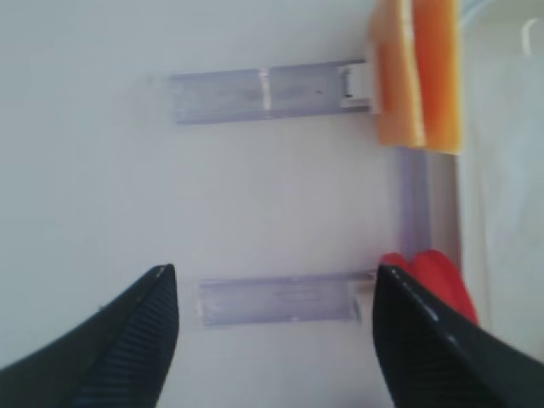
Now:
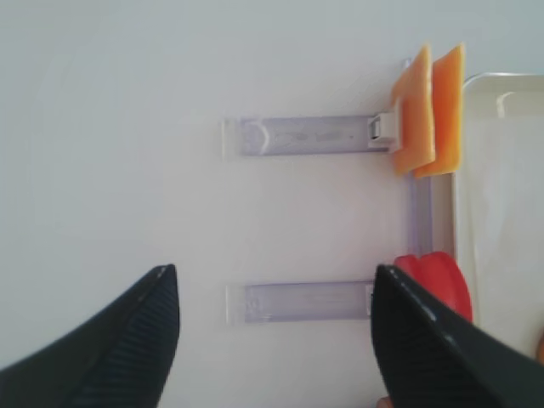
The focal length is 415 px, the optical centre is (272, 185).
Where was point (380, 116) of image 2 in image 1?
[351, 67]
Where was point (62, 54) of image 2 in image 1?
out of view
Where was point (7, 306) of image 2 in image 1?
out of view
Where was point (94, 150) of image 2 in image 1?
out of view
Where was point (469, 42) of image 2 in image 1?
out of view
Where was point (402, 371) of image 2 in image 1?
on the gripper
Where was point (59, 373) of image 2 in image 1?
on the gripper
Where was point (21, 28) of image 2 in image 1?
out of view
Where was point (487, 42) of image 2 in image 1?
out of view
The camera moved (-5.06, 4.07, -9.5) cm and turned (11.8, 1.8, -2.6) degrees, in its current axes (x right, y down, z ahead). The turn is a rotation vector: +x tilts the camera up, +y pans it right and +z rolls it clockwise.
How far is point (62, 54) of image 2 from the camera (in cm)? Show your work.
In image 1: out of view, so can't triangulate
Depth ≈ 39.6 cm
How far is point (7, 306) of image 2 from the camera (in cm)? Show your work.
In image 1: out of view, so can't triangulate
Depth ≈ 38.3 cm
